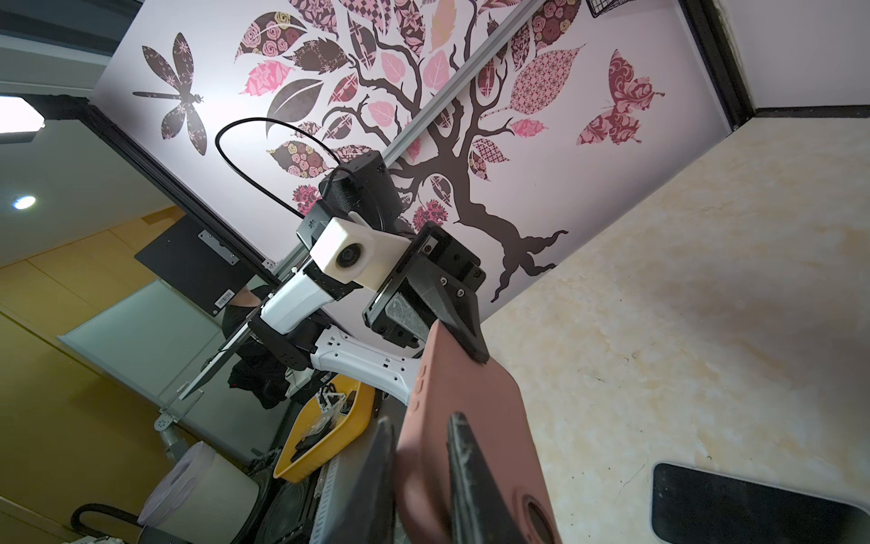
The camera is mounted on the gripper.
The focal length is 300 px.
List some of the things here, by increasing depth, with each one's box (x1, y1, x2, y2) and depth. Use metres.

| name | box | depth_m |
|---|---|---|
| yellow plastic tray | [273, 375, 375, 483] | 0.769 |
| white bucket | [138, 442, 259, 544] | 1.089 |

